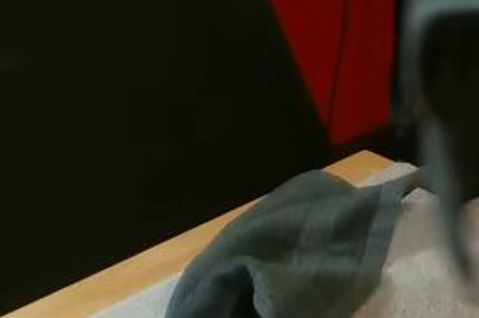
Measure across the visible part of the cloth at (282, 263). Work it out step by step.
Actual span ≈ 10.9 cm
Edge pixels: (224, 229), (356, 308)
Apparent span = √((356 − 224)² + (308 − 229)²) = 154 px
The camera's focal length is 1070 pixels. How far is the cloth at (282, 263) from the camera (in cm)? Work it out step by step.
Depth = focal length × actual span / apparent span = 1070 × 10.9 / 154 = 75.7 cm
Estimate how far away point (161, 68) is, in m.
1.24
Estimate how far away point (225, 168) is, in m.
1.36
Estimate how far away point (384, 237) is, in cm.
79.3
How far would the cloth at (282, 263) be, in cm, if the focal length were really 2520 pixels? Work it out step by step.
Depth = focal length × actual span / apparent span = 2520 × 10.9 / 154 = 178.4 cm
